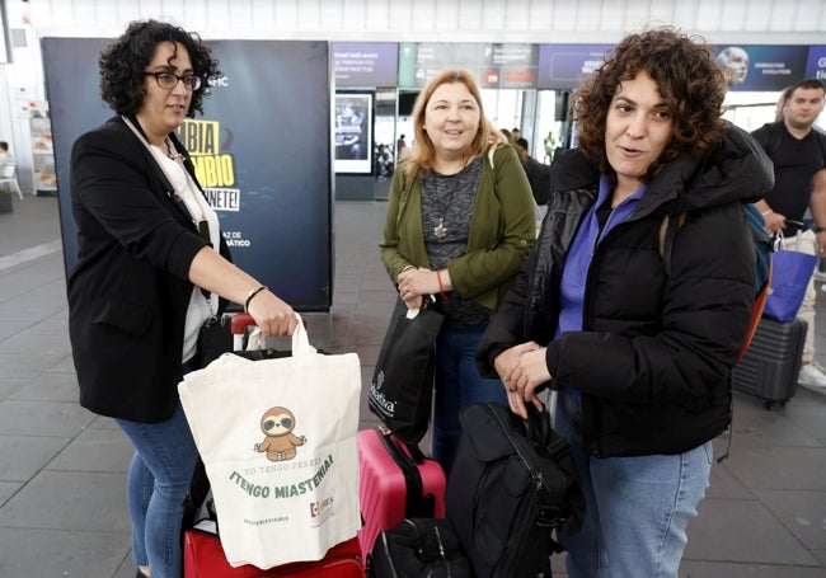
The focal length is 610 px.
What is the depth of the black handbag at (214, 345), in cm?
172.3
